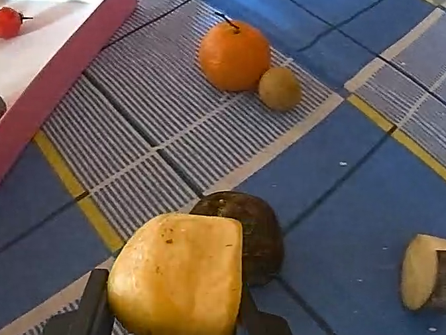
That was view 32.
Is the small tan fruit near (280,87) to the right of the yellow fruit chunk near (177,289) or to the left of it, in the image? Right.
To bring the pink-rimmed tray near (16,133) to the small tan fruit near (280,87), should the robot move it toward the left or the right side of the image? Right.
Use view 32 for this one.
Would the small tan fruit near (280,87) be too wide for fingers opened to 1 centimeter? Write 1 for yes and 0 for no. 1
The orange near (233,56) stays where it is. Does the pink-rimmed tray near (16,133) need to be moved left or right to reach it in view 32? Right.
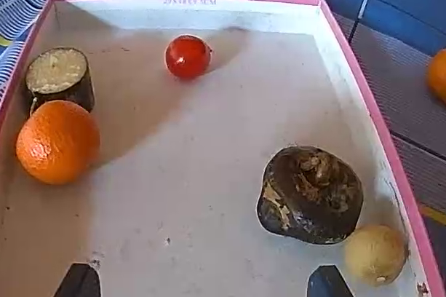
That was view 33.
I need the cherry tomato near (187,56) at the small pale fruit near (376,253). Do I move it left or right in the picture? Right.
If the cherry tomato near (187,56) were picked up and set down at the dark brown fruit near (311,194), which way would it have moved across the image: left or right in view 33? Right.
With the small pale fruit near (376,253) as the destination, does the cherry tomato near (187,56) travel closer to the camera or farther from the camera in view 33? Closer.
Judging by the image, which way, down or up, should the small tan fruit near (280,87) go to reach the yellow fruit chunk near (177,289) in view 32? Down.
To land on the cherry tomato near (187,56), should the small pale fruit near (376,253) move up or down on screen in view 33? Up.
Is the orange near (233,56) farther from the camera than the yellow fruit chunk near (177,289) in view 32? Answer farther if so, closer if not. Farther.
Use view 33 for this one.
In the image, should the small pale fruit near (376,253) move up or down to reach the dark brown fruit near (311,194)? Up.
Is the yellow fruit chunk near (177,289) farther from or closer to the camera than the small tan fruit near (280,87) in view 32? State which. Closer.
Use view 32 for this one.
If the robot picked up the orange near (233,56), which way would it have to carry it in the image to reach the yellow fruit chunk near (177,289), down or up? Down.
